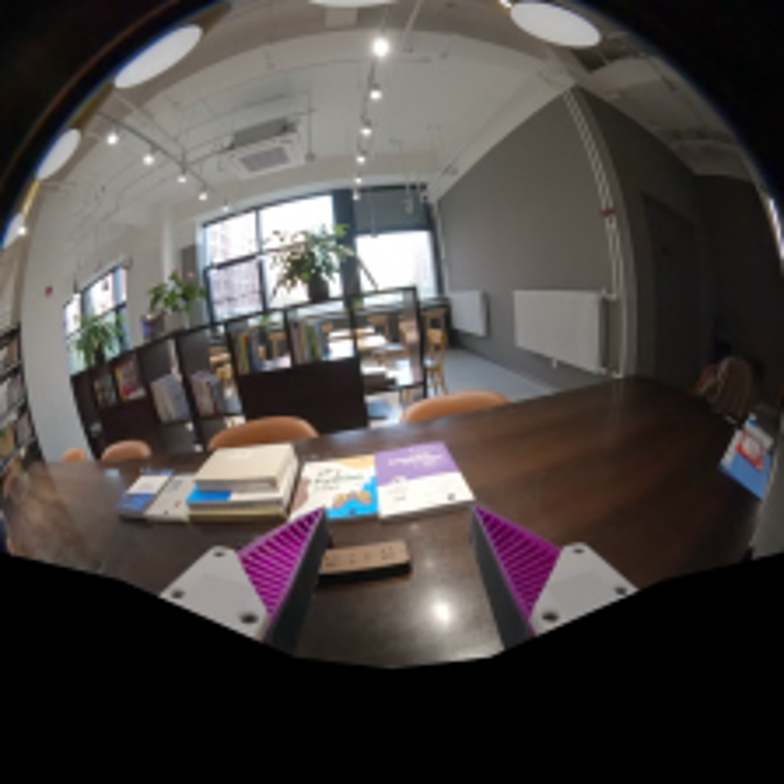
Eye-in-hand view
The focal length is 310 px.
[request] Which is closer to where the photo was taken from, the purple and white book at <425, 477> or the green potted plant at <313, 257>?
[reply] the purple and white book
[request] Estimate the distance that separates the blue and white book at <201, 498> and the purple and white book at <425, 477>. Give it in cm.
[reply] 54.1 cm
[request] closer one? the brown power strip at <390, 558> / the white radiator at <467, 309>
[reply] the brown power strip
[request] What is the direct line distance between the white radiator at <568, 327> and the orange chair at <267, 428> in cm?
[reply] 278.0 cm
